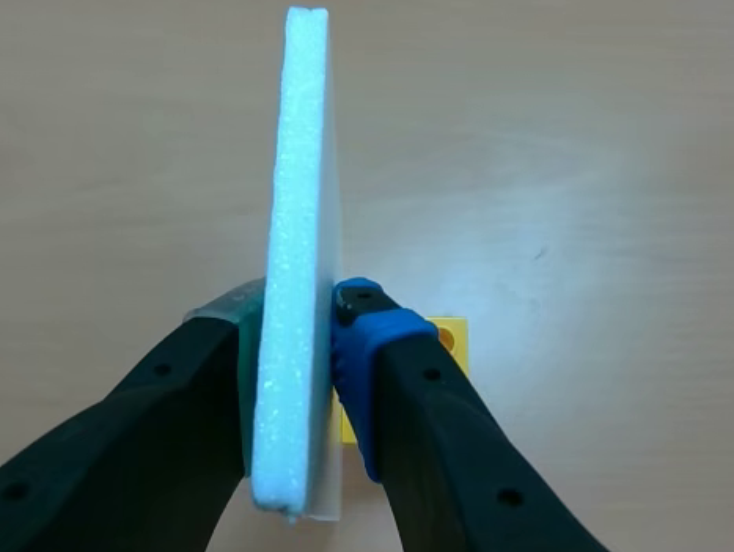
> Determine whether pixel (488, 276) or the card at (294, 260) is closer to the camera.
card at (294, 260)
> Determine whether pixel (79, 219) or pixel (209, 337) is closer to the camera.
pixel (209, 337)
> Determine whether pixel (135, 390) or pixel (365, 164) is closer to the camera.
pixel (135, 390)
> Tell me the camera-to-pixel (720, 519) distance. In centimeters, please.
18.7
